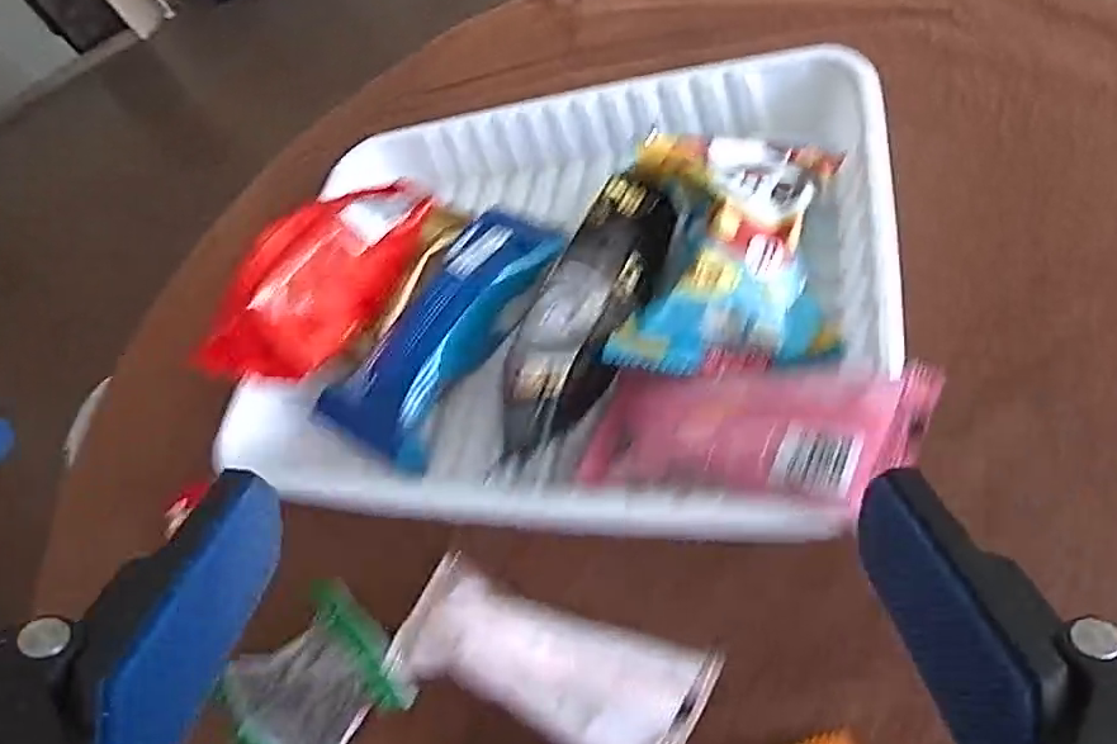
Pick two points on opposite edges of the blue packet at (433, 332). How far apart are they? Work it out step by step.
True size ~ 11.4 cm
Endpoints: (364, 445), (507, 214)
Apparent size = sqrt((507 - 364)**2 + (445 - 214)**2) = 272 px
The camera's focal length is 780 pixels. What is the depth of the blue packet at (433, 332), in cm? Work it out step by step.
Depth = focal length * true size / apparent size = 780 * 11.4 / 272 = 32.7 cm
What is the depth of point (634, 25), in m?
0.42
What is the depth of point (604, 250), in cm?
28.7
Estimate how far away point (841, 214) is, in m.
0.29
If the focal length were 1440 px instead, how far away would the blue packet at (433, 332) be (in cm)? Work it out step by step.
Depth = focal length * true size / apparent size = 1440 * 11.4 / 272 = 60.4 cm
